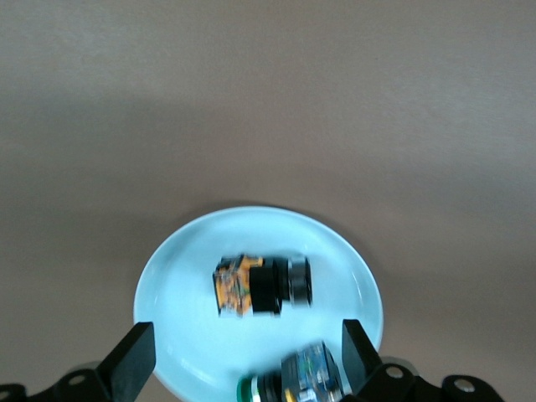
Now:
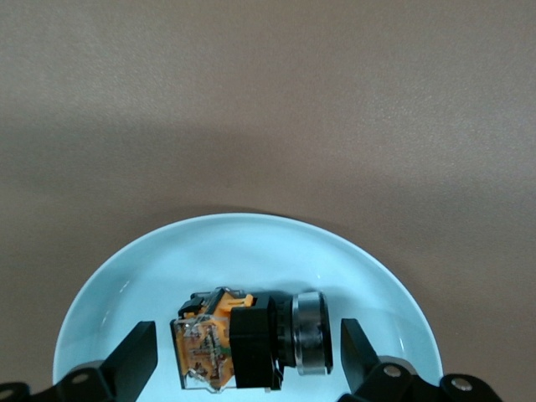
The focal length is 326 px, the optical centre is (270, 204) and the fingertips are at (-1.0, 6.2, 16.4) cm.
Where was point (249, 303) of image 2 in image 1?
[260, 264]
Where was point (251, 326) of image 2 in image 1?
[262, 277]
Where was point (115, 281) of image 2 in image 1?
[171, 251]
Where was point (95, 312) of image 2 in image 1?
[158, 271]
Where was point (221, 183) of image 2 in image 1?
[241, 185]
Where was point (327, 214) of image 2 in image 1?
[312, 206]
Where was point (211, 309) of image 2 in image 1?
[237, 266]
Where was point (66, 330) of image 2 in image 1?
[141, 283]
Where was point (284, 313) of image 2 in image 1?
[283, 270]
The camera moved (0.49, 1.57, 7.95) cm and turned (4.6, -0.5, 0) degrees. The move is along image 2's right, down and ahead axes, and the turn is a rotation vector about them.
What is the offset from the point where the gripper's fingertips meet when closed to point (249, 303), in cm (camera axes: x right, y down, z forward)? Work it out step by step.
In image 1: (260, 264)
Lens distortion: small
Without the rotation = (260, 264) rotated by (-4.6, 0.5, 0) degrees = (263, 292)
Parallax in x = 263 - 249 = 14 px
Pixels from centre = 263 - 270 = -7 px
Depth = (focal length * move right - pixels from centre * move ahead) / parallax = (326 * 0.49 - (-7) * 7.95) / 14 = (159.74 - (-55.65)) / 14 = 215.39 / 14 = 15.4 cm
Right of the camera = (x - centre x) * depth / focal length = (249 - 270) * 15.4 / 326 = -1.0 cm
Down from the camera = (y - centre y) * depth / focal length = (303 - 204) * 15.4 / 326 = 4.7 cm
Offset = (right, down, depth) - fingertips = (-1.0, 4.7, 15.4) - (-1.0, 6.2, 16.4) = (0.0, -1.5, -1.0) cm
Would the fingertips close on that exact spot? maybe
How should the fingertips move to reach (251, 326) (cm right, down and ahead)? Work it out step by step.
In image 1: (262, 277)
Lens distortion: small
Without the rotation = (262, 277) rotated by (-4.6, 0.5, 0) degrees = (265, 305)
Parallax in y = 305 - 326 = -21 px
Pixels from centre = 305 - 204 = 101 px
Depth = (focal length * move down - pixels from centre * move ahead) / parallax = (326 * 1.57 - 101 * 7.95) / (-21) = (511.82 - 802.95) / (-21) = -291.13 / (-21) = 13.9 cm
Right of the camera = (x - centre x) * depth / focal length = (251 - 270) * 13.9 / 326 = -0.8 cm
Down from the camera = (y - centre y) * depth / focal length = (326 - 204) * 13.9 / 326 = 5.2 cm
Offset = (right, down, depth) - fingertips = (-0.8, 5.2, 13.9) - (-1.0, 6.2, 16.4) = (0.2, -1.0, -2.5) cm
Would the fingertips close on that exact spot? maybe
